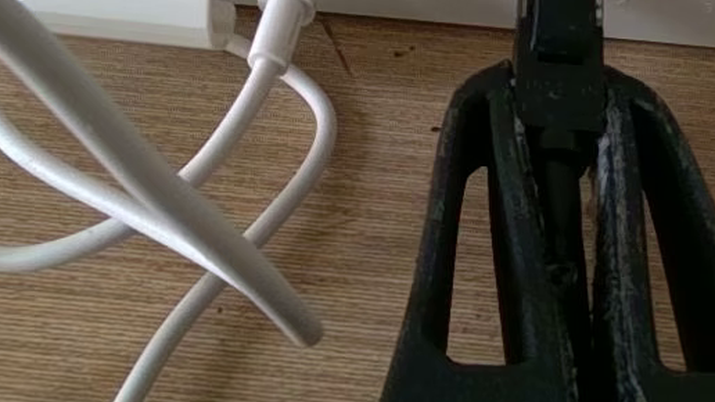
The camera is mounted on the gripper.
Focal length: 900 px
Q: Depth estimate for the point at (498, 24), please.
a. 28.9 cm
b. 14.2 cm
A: b
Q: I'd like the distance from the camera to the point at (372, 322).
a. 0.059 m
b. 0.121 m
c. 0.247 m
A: b
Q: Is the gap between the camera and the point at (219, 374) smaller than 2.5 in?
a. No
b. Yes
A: a
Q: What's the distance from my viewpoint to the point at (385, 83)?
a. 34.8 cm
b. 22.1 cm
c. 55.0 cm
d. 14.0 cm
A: d
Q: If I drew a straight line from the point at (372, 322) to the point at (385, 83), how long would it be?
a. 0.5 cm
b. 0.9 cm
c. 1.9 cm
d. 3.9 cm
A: d
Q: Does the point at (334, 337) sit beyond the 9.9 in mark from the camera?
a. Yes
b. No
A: b
